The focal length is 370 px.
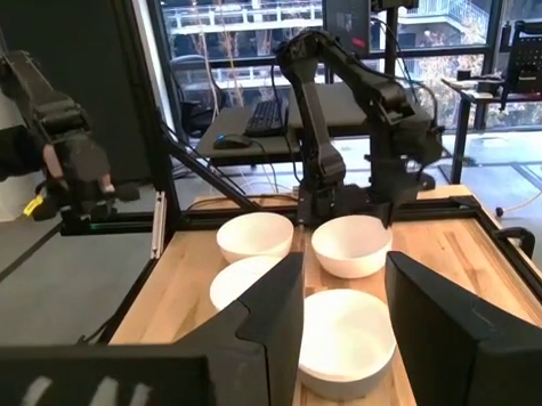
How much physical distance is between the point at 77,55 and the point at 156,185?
8.700 feet

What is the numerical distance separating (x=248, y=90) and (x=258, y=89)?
0.361 feet

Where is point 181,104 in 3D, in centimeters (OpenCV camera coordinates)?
(-85.2, -96.1, 370.4)

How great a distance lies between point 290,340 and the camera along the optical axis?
78mm

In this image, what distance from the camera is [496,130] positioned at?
390.5 cm

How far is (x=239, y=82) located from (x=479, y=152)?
259.7 cm

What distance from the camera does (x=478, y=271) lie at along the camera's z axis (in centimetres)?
68.2

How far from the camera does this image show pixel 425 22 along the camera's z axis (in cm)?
367.7

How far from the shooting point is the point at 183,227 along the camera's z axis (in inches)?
37.05

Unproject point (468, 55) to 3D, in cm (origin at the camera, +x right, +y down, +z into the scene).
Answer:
(213.3, -160.0, 376.1)

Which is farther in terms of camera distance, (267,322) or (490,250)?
(490,250)

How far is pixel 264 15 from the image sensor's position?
12.130ft

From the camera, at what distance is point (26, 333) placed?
6.314 feet

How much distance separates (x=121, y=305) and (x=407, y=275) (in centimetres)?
72.1

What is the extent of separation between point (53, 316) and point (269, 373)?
2.314m

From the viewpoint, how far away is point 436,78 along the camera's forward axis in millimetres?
3834

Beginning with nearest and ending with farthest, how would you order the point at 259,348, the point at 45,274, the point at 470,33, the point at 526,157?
the point at 259,348
the point at 45,274
the point at 526,157
the point at 470,33

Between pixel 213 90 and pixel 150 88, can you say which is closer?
pixel 150 88

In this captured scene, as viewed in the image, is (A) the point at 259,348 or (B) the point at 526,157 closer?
(A) the point at 259,348

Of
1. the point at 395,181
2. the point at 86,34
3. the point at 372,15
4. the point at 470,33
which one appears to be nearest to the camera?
the point at 395,181

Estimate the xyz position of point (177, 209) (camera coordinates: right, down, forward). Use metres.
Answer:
(-0.221, 0.015, 0.917)

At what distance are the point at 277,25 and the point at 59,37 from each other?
1905mm

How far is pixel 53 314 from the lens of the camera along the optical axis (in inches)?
80.05
